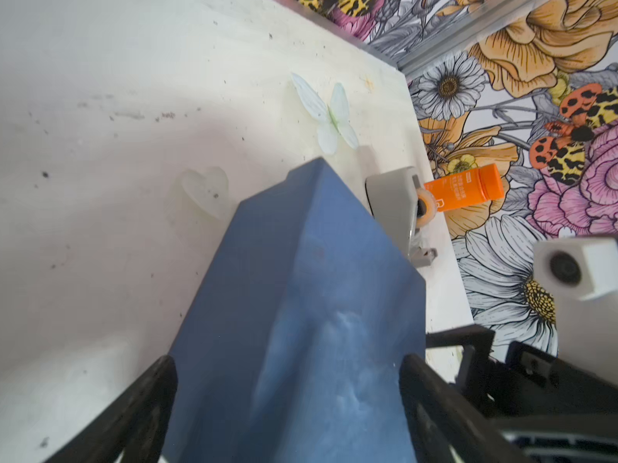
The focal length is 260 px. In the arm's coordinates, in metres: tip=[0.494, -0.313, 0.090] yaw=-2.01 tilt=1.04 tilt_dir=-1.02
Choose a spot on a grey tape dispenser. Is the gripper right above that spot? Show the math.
Grey tape dispenser: at (394, 205)
Spot straight below the gripper: (288, 373)
Error right in the image ≈ 0.208 m
Error up in the image ≈ 0.134 m
Image right, in the arm's axes = (cos(yaw), sin(yaw)) = (cos(-2.01), sin(-2.01)) = (-0.425, -0.905)
Image up, in the arm's axes = (-sin(yaw), cos(yaw)) = (0.905, -0.425)
Move = error right × image right + error up × image up = 0.208 × (-0.425, -0.905) + 0.134 × (0.905, -0.425) = (0.033, -0.245) m
Goal = tip + move = (0.494, -0.313) + (0.033, -0.245) = (0.527, -0.558) m
Distance to move = √(0.033² + (-0.245)²) = 0.247 m
Lined up (within 0.02 m)? 0.247 ≥ 0.02, so no
